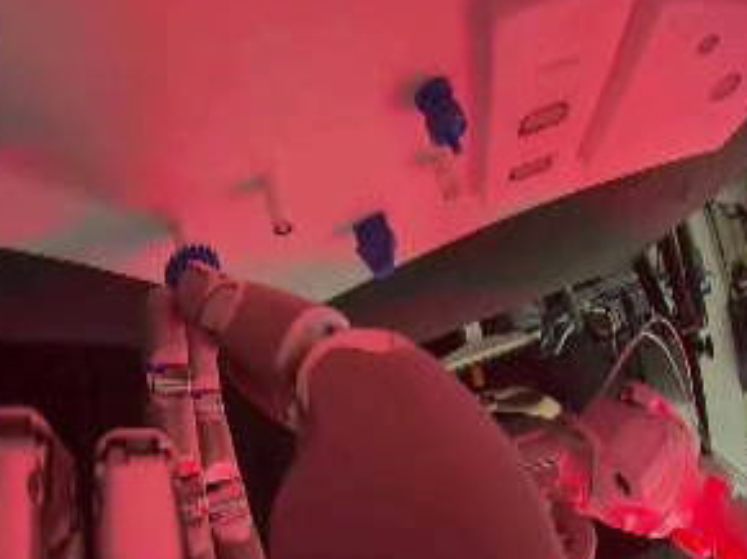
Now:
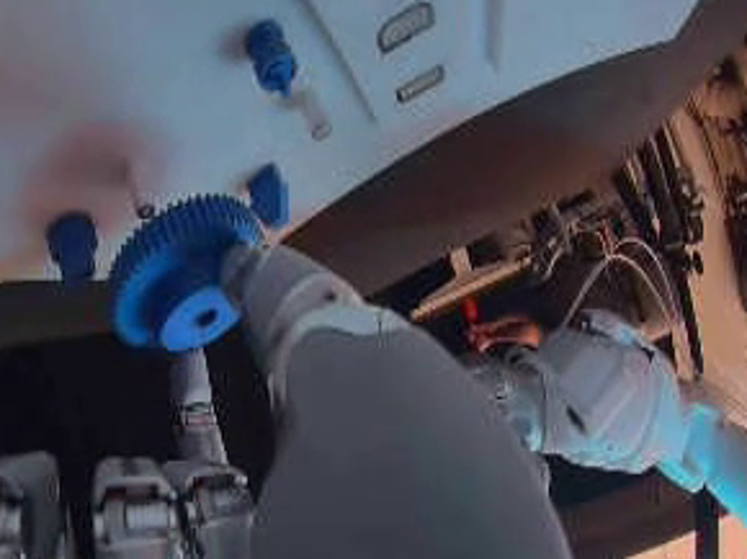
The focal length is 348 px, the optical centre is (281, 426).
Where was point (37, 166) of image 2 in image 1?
[179, 142]
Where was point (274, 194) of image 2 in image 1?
[382, 241]
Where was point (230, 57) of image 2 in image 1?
[396, 104]
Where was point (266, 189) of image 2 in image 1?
[372, 235]
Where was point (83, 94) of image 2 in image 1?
[264, 80]
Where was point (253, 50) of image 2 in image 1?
[425, 103]
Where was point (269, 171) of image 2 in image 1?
[377, 218]
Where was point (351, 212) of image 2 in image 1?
[419, 273]
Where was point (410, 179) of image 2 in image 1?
[478, 249]
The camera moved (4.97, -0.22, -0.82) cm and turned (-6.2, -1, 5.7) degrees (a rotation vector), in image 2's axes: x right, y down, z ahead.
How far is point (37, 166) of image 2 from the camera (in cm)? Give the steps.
Same point in image 1: (179, 142)
Lens distortion: too large to triangulate
Estimated depth ~ 9.3 cm
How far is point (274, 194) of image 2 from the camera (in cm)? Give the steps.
Same point in image 1: (382, 241)
Lens distortion: too large to triangulate
Estimated depth ~ 16.3 cm
